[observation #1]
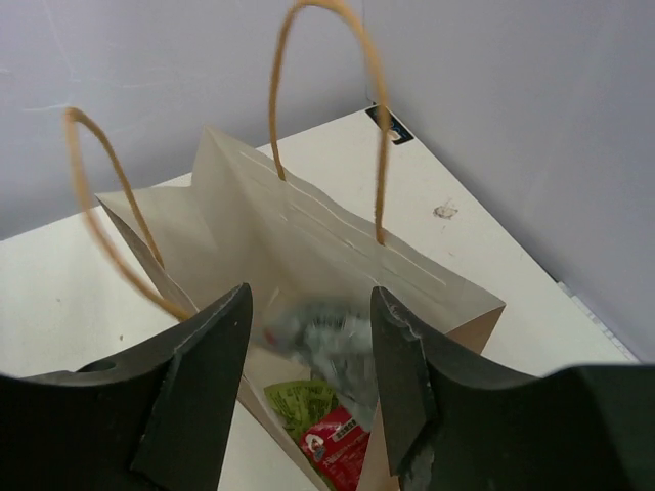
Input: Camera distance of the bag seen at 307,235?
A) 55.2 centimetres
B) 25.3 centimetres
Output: B
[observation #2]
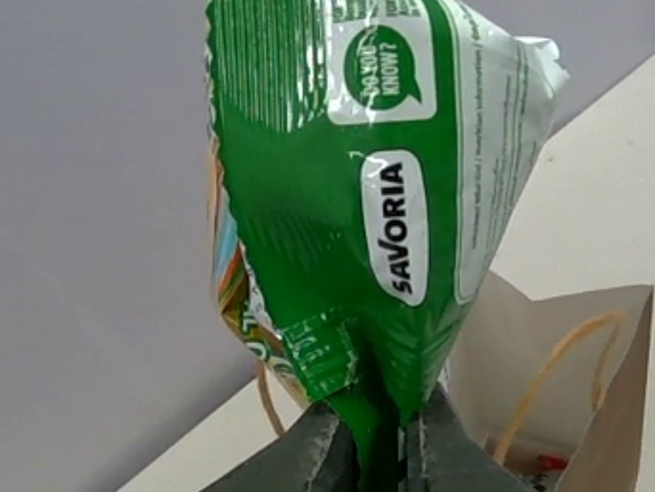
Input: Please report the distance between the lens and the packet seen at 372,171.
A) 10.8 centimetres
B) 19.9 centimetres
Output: A
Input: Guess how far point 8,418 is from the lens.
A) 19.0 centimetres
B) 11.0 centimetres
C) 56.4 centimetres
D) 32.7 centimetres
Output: C
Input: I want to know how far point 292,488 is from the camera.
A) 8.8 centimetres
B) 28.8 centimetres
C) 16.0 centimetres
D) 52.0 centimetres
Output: A
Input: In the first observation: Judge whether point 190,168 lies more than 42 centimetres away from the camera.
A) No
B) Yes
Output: B
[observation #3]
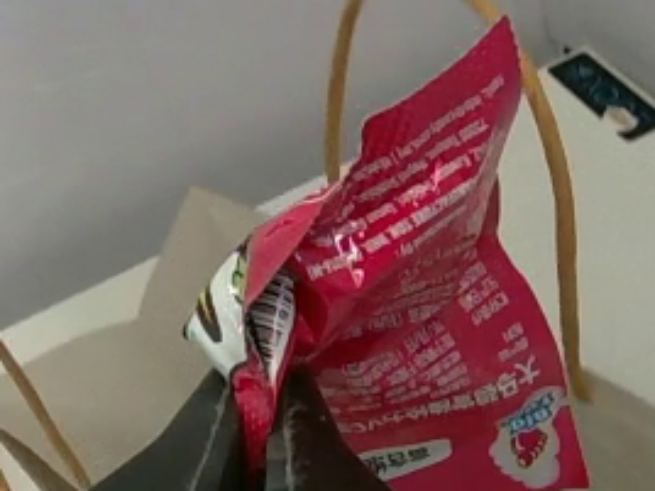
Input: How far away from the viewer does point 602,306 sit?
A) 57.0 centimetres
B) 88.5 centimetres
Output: A
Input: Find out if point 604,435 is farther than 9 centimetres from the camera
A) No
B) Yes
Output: B
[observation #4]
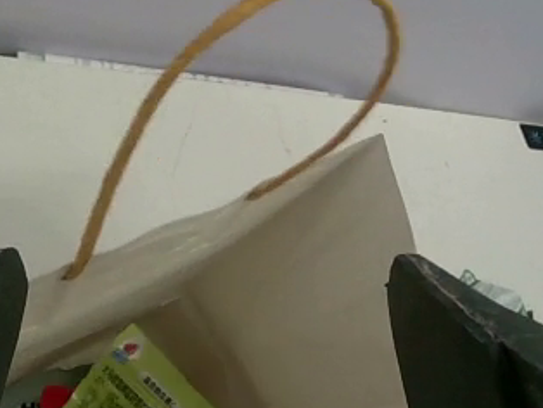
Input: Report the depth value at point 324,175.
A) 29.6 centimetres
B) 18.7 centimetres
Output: A
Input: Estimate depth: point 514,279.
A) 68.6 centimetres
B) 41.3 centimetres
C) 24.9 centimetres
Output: A
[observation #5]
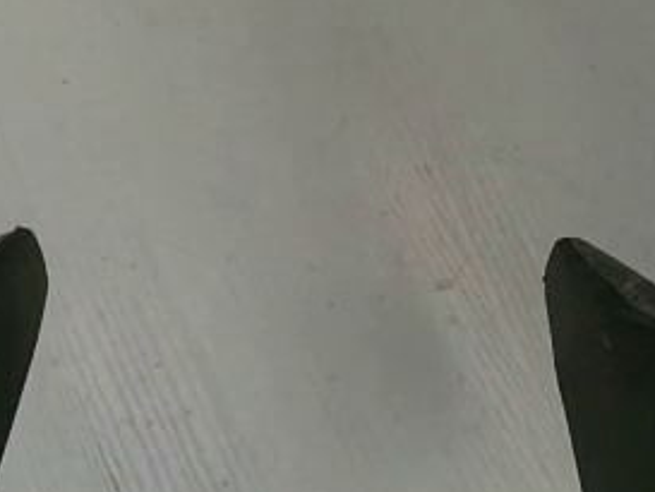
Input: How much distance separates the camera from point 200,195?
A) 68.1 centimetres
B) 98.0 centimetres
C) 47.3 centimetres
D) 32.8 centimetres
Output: D
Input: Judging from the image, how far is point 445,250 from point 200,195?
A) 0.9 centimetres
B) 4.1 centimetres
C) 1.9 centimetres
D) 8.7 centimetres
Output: D
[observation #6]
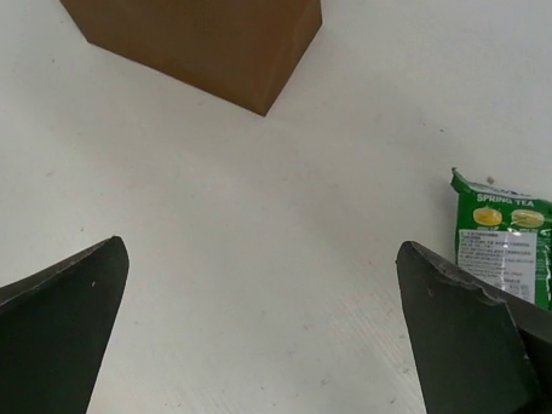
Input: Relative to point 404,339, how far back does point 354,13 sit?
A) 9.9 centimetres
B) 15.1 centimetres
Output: A
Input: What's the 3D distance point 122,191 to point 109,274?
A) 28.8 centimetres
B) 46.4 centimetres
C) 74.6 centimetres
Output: A
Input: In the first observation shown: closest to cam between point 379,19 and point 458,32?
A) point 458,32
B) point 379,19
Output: A
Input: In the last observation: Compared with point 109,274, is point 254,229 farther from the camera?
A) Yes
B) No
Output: A
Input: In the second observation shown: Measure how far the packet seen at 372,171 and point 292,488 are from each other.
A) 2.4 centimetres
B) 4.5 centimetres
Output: B
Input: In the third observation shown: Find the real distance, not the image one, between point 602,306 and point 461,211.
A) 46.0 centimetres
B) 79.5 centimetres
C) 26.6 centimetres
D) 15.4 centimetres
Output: A
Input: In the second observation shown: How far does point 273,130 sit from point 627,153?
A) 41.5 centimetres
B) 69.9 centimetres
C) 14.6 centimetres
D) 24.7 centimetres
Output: B
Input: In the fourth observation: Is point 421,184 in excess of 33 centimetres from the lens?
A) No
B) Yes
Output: B
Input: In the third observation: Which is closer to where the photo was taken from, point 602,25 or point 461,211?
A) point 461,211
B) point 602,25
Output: A
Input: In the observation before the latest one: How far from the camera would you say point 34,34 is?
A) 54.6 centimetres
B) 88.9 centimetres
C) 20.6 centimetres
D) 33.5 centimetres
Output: D
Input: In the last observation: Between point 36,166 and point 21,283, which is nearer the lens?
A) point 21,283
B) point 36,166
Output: A
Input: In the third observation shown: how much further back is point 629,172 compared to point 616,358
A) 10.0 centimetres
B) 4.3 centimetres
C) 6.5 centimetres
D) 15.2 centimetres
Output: A
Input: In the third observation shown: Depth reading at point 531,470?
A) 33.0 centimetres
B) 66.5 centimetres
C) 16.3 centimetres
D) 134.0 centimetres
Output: C
